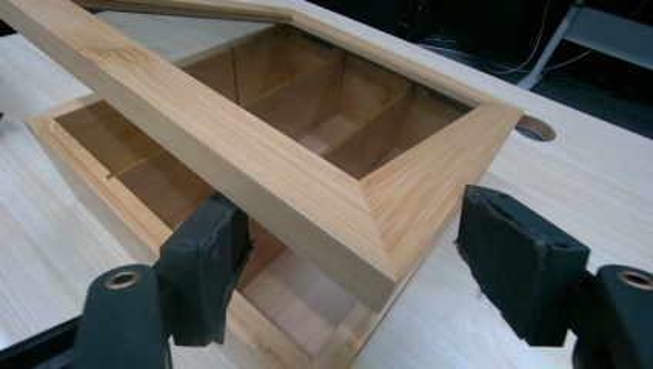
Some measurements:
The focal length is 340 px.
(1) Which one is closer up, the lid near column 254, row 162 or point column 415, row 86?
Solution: lid near column 254, row 162
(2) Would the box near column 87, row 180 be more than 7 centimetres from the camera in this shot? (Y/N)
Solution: Y
